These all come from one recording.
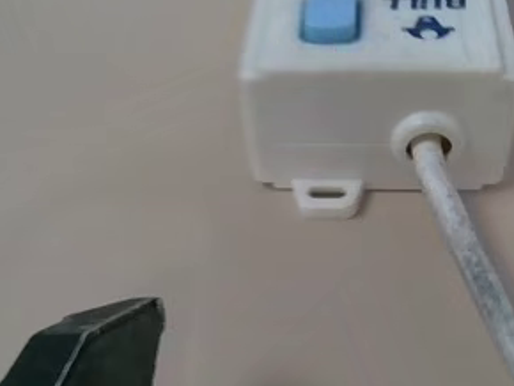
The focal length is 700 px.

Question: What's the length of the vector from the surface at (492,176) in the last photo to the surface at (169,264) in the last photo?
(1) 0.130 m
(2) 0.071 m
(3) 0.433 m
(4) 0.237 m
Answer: 2

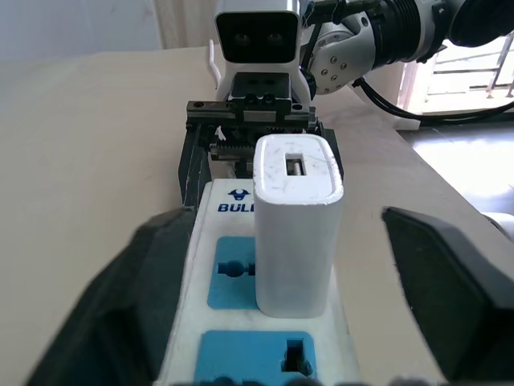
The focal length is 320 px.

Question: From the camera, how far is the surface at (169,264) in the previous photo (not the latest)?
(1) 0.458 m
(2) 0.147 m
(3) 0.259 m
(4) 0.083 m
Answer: 2

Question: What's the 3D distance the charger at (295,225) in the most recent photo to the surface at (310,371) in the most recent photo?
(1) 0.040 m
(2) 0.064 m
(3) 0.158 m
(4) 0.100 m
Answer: 1

